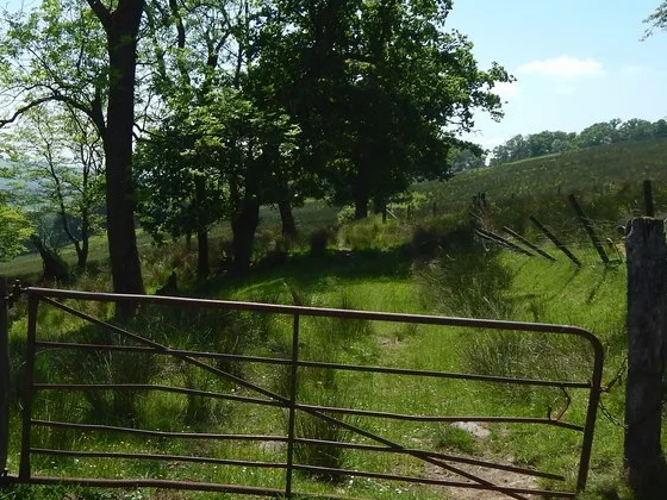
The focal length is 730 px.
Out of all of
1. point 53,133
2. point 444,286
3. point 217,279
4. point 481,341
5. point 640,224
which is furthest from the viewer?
point 53,133

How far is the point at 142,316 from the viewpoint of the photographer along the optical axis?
12.2 meters

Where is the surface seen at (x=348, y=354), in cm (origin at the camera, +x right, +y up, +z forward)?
(18, -142, 995)

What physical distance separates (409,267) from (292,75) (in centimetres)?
749

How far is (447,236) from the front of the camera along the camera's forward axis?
17746mm

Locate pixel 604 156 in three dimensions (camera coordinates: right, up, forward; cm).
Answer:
(2410, 833, 7026)

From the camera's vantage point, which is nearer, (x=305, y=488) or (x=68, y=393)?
(x=305, y=488)

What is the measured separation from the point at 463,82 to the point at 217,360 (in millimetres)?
17574

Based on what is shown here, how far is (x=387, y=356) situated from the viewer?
9826 mm

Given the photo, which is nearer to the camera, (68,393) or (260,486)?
(260,486)

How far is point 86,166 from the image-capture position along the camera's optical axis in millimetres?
33420

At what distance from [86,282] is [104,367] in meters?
13.4

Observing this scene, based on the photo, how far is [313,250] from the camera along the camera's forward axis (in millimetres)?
20251

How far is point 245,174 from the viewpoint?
60.5 feet

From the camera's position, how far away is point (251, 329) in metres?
10.5

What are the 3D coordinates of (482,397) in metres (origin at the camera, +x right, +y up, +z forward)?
(1.57, -1.57, 7.99)

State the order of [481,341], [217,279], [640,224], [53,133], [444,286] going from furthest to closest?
[53,133] → [217,279] → [444,286] → [481,341] → [640,224]

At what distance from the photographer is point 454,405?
7.77 meters

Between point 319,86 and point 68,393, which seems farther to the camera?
point 319,86

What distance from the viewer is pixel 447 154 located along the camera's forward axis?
25343 millimetres

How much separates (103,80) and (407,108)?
979 cm

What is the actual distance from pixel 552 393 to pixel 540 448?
132cm

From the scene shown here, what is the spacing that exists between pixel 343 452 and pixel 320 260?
43.8 ft
